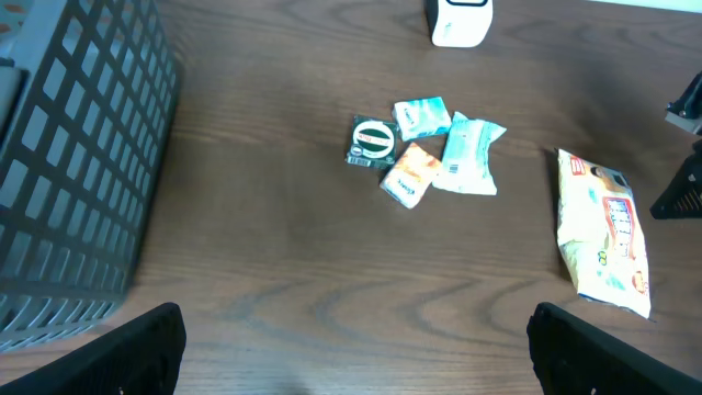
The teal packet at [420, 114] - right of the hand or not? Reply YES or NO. YES.
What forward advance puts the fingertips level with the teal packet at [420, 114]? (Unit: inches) The teal packet at [420, 114]: 16.8 inches.
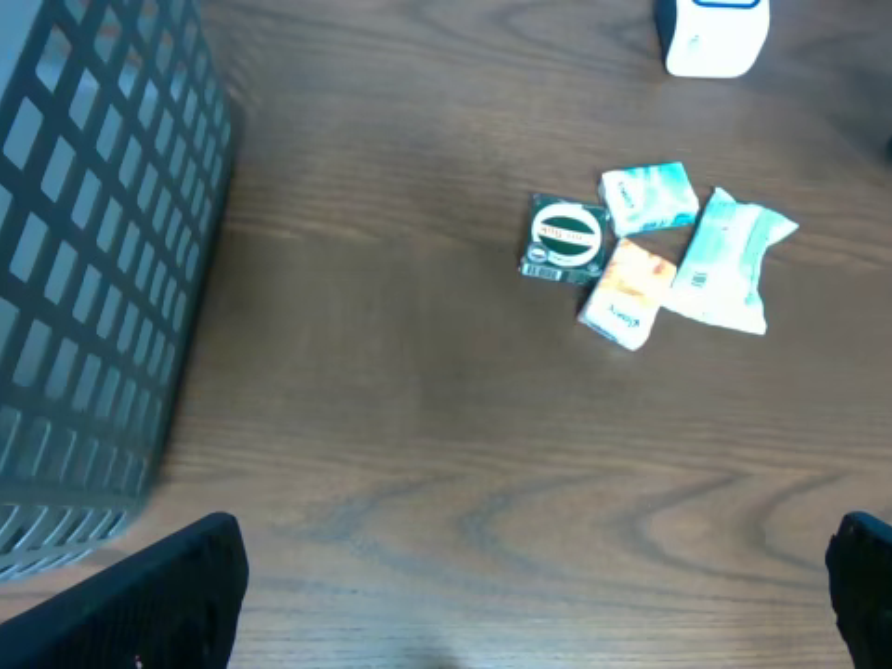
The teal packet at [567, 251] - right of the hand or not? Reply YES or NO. YES.
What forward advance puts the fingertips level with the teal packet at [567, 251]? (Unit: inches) The teal packet at [567, 251]: 15.1 inches.
